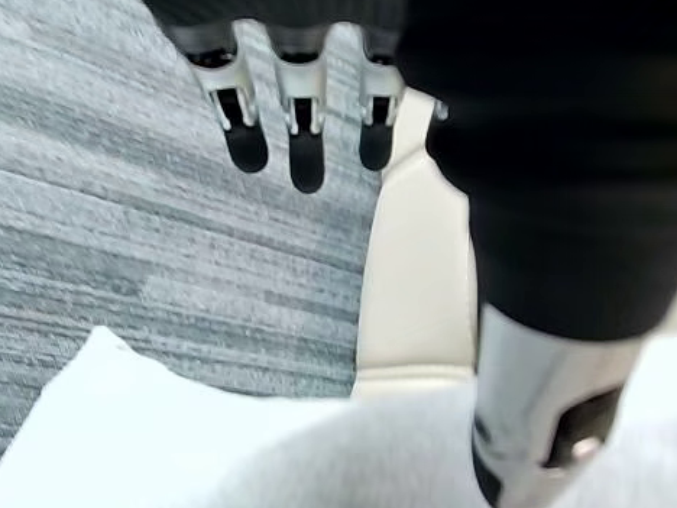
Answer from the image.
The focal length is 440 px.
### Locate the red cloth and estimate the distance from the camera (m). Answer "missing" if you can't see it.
missing

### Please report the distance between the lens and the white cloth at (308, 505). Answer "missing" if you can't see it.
Close to 0.109 meters.

